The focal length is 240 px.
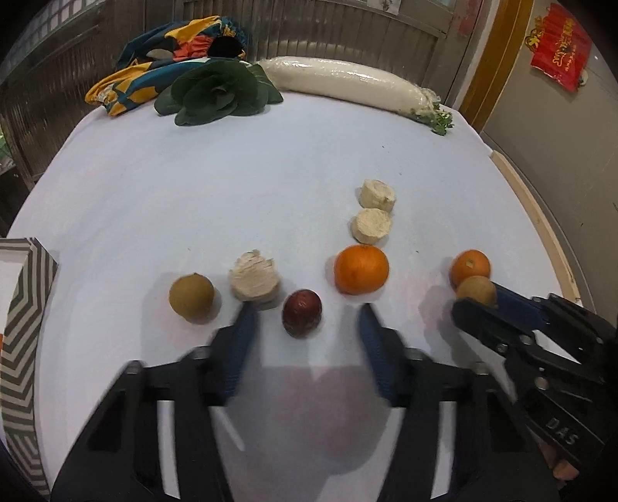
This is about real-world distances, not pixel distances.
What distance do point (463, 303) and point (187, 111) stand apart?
338 millimetres

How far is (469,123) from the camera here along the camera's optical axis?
0.500 meters

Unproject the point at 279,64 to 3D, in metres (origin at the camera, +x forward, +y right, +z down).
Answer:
(0.278, -0.041, -0.286)

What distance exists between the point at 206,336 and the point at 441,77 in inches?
29.07

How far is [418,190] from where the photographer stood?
0.710ft

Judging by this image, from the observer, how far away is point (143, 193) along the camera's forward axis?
0.166 m

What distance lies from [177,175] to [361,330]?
19.1 cm

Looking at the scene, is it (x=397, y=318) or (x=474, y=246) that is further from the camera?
(x=474, y=246)

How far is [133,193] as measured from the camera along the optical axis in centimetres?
16.4

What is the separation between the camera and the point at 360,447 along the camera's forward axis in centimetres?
9.1

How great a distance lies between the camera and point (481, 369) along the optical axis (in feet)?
0.201

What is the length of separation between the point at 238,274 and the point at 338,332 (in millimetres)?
63

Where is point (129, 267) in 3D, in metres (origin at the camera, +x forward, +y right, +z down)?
(0.128, -0.119, 0.010)

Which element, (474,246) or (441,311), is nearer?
(441,311)

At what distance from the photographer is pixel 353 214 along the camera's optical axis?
0.594ft

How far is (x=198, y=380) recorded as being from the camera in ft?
0.208

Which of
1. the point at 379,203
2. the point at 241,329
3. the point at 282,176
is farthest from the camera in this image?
the point at 282,176
